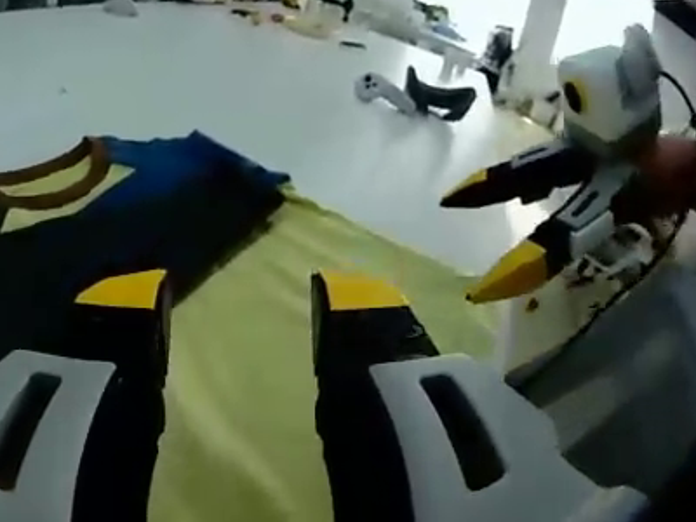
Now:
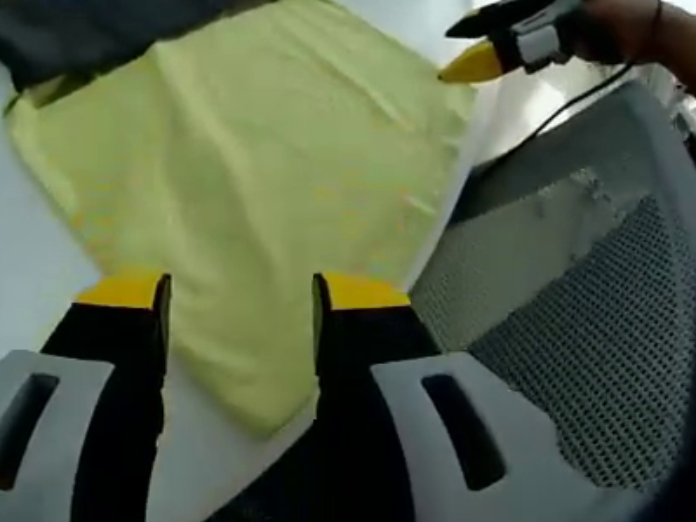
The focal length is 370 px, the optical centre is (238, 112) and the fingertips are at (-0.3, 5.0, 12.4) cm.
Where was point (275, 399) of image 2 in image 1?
out of view
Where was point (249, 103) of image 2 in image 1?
[266, 399]
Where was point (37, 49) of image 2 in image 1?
out of view
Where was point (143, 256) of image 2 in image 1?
out of view
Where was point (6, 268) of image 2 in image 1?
out of view
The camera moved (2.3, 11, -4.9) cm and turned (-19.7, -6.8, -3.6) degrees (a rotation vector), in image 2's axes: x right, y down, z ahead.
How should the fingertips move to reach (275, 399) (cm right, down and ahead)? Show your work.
Same point in image 1: out of view, so can't triangulate
Estimated depth ≈ 12.9 cm
Right of the camera ≈ 1.7 cm
Down from the camera ≈ 12.9 cm
Offset = (right, down, depth) - fingertips = (1.7, 12.9, 12.9) - (-0.3, 5.0, 12.4) = (2.0, 7.9, 0.5) cm
Between the fingers? no
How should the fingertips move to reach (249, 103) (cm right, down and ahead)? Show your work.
Same point in image 1: (266, 399)
Lens distortion: too large to triangulate
Estimated depth ≈ 26.0 cm
Right of the camera = (x - centre x) * depth / focal length = (249 - 238) * 26.0 / 370 = 0.8 cm
Down from the camera = (y - centre y) * depth / focal length = (103 - 112) * 26.0 / 370 = -0.6 cm
Offset = (right, down, depth) - fingertips = (0.8, -0.6, 26.0) - (-0.3, 5.0, 12.4) = (1.1, -5.6, 13.6) cm
Between the fingers? no
